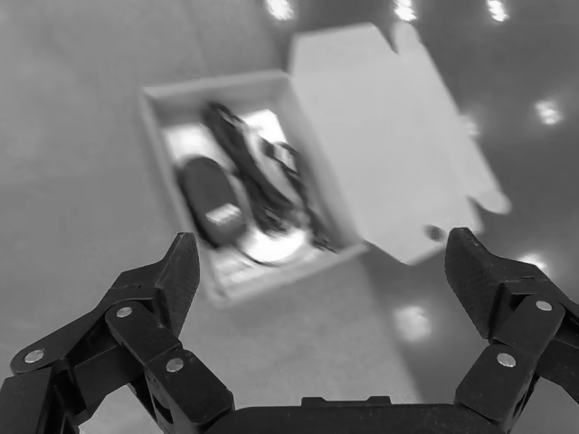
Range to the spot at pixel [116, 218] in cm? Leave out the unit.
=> 42.1
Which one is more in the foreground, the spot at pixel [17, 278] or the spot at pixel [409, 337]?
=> spot at pixel [17, 278]
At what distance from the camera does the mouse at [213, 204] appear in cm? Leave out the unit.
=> 44.2
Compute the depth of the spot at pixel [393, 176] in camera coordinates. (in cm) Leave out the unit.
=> 49.0
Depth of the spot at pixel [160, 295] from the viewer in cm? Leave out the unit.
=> 11.2
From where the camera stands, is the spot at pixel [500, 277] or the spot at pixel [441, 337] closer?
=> spot at pixel [500, 277]
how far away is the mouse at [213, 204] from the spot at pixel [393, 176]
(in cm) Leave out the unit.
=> 22.1
